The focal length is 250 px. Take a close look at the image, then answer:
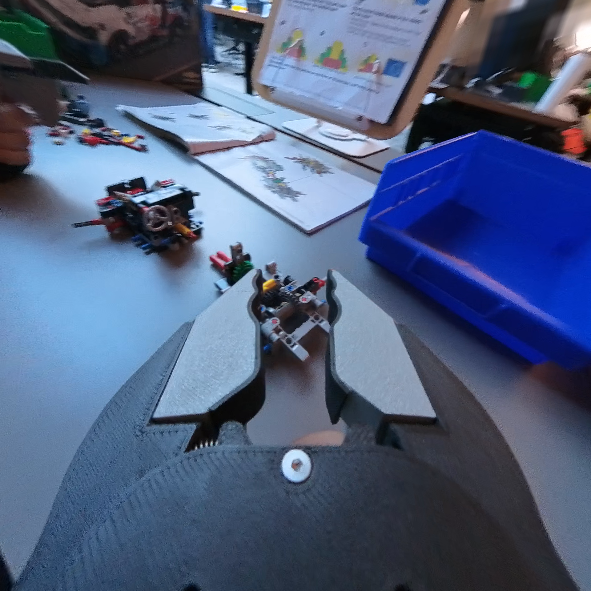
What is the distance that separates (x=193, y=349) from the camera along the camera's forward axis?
0.267 feet

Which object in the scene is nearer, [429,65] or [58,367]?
[58,367]

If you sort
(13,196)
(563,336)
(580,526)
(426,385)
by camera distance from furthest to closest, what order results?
(13,196)
(563,336)
(580,526)
(426,385)

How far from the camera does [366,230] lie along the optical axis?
0.255 meters

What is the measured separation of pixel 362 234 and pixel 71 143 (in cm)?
46.4

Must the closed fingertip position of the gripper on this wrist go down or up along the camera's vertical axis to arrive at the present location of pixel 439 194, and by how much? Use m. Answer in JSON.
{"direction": "up", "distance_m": 0.141}

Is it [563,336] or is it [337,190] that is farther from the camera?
[337,190]

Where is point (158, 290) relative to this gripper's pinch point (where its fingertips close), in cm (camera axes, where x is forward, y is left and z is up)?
(6.7, 12.1, -1.0)

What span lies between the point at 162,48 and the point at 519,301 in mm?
963

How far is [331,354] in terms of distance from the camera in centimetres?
8.0

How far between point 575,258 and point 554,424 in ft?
0.859

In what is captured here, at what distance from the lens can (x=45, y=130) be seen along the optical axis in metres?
0.397

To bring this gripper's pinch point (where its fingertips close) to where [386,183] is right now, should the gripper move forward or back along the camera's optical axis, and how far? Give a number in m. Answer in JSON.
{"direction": "forward", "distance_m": 0.084}

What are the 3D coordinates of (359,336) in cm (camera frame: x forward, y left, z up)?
(8.7, -2.3, -1.5)

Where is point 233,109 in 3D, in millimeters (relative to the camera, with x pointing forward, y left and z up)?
(627, 156, 471)

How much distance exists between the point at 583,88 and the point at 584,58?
253.4 cm

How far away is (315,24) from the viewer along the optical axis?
44.7cm

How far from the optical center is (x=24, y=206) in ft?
0.884

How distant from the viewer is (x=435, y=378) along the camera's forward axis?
7.3 centimetres

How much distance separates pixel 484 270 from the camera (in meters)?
0.304

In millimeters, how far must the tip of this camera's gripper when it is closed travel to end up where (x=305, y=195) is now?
252

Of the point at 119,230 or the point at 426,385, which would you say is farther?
the point at 119,230

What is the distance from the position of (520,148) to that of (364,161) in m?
0.249

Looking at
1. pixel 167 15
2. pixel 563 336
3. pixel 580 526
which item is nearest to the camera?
pixel 580 526

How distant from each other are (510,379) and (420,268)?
0.117m

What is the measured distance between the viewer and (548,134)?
1.381 metres

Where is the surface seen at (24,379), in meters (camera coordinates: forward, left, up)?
(0.159, 0.173, -0.054)
